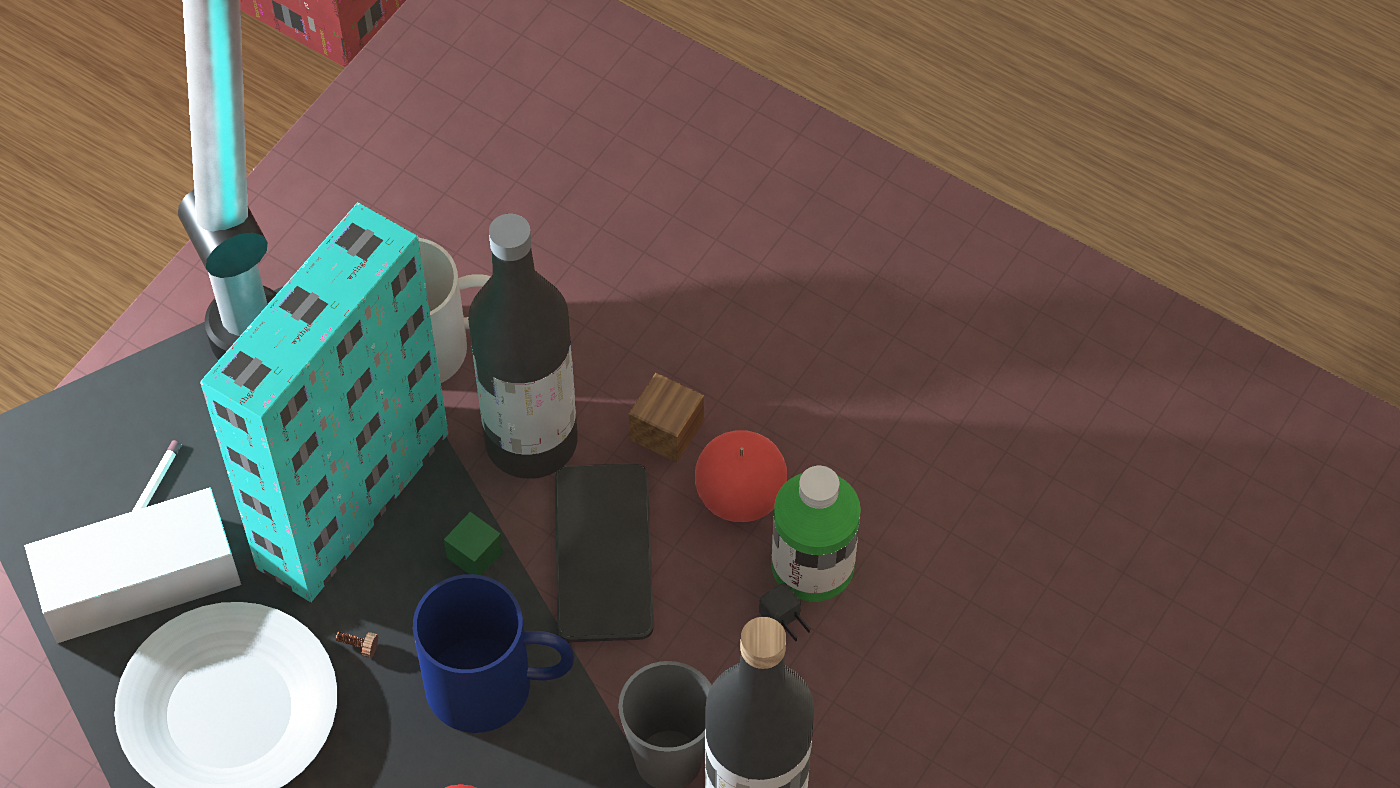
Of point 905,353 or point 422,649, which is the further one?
point 905,353

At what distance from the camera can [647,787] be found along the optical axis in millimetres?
2082

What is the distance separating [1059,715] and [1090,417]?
0.883 ft

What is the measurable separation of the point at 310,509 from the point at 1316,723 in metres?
0.79

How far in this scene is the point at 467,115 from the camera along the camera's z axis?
2405 mm

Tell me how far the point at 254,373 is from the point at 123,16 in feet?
5.64

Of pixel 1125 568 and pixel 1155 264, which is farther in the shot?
pixel 1155 264

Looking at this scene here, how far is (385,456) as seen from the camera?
2.15 m

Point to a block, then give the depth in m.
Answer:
(666, 417), 2.197 m

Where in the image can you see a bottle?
(815, 534)

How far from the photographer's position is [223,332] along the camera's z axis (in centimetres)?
224.8

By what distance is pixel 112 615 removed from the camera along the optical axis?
7.010 feet

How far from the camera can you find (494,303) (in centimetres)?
203.7

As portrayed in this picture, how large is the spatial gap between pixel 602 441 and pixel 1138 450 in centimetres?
43.6

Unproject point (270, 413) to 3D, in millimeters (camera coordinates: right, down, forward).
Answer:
(-301, 14, 1922)

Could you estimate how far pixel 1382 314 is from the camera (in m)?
3.30

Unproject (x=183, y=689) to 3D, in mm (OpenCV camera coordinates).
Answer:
(-399, 228, 2119)

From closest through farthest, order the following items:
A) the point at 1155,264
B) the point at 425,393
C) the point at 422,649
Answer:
the point at 422,649
the point at 425,393
the point at 1155,264

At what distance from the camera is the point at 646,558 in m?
2.17
